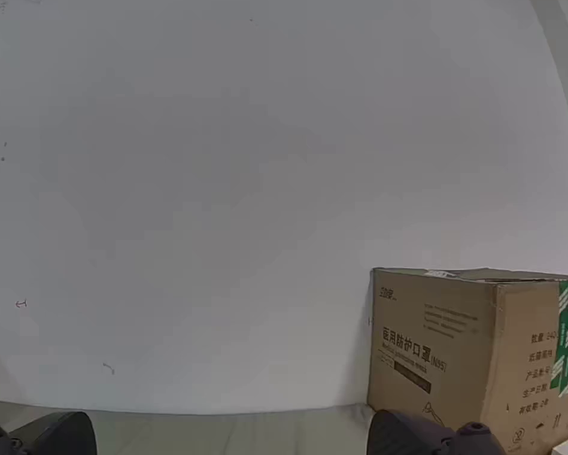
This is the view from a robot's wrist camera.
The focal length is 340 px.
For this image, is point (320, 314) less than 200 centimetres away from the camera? yes
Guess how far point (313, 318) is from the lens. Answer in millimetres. 1114 millimetres
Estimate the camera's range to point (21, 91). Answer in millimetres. 981 millimetres
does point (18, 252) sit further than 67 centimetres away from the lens yes
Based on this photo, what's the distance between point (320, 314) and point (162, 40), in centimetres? 113.8 centimetres
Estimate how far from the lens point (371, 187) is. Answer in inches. 46.6 inches
